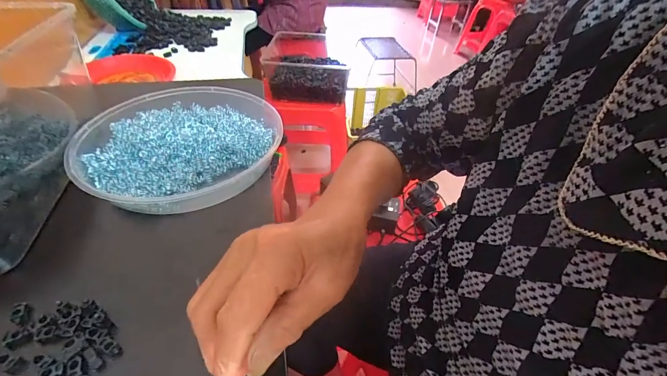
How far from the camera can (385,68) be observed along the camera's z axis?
7.068ft

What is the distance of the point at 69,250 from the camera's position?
302 millimetres

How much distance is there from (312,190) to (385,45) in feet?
3.505

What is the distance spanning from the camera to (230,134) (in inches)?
16.07

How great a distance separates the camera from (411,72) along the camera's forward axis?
78.67 inches

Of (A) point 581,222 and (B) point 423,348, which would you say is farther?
(B) point 423,348

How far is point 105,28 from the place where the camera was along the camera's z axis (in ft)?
3.444

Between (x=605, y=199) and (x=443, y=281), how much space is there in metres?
0.163

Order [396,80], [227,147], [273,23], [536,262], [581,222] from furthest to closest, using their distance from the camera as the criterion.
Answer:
[396,80] → [273,23] → [227,147] → [536,262] → [581,222]

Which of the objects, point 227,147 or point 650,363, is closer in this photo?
point 650,363

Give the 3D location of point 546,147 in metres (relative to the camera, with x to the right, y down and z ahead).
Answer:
(0.137, -0.026, 0.203)

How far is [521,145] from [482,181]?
0.040 m

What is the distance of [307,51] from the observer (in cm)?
156.7

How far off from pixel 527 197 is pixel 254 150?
301mm

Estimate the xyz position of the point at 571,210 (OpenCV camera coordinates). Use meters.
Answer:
(0.130, 0.012, 0.172)

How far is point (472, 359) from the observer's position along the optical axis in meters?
0.247

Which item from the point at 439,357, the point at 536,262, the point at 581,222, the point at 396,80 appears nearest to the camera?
the point at 581,222

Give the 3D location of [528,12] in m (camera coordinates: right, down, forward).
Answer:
(0.133, -0.120, 0.215)

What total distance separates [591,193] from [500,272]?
0.284 ft

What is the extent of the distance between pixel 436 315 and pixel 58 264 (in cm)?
35.3

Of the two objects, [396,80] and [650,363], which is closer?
[650,363]

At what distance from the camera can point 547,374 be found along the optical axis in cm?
19.0

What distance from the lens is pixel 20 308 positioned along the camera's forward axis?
0.249 m
